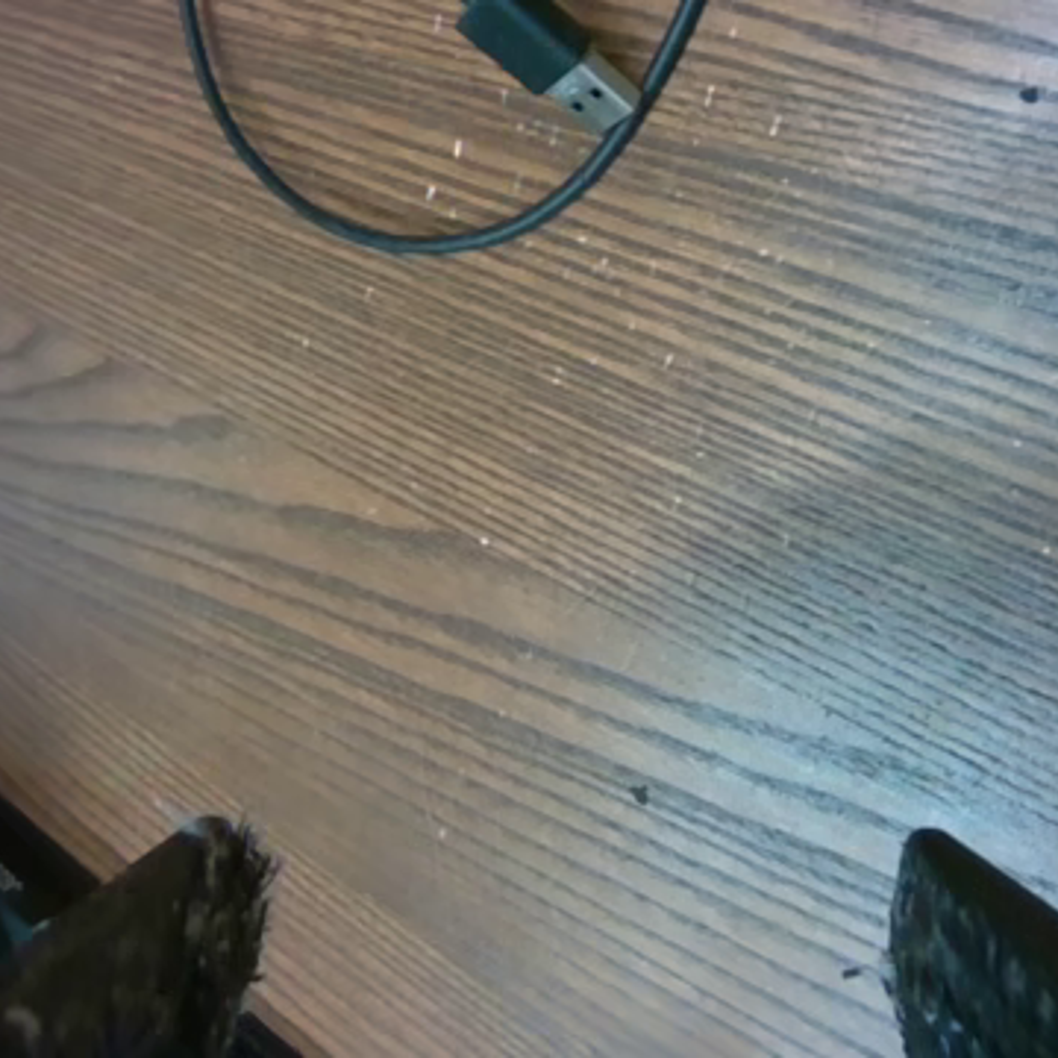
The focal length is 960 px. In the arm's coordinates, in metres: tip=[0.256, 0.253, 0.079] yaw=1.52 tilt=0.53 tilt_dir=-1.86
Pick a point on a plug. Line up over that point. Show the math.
Plug: at (592, 92)
Going straight down, the gripper lands at: (842, 590)
Gap right in the image ≈ -0.046 m
Gap up in the image ≈ 0.084 m
Image right, in the arm's axes = (cos(yaw), sin(yaw)) = (cos(1.52), sin(1.52)) = (0.051, 0.999)
Image up, in the arm's axes = (-sin(yaw), cos(yaw)) = (-0.999, 0.051)
Move = gap right * image right + gap up * image up = -0.046 * (0.051, 0.999) + 0.084 * (-0.999, 0.051) = (-0.086, -0.042) m
Target = tip + move = (0.256, 0.253) + (-0.086, -0.042) = (0.170, 0.211) m
Distance to move = sqrt((-0.086)^2 + (-0.042)^2) = 0.096 m
Already lined up (within 0.02 m)? 0.096 >= 0.02, so no
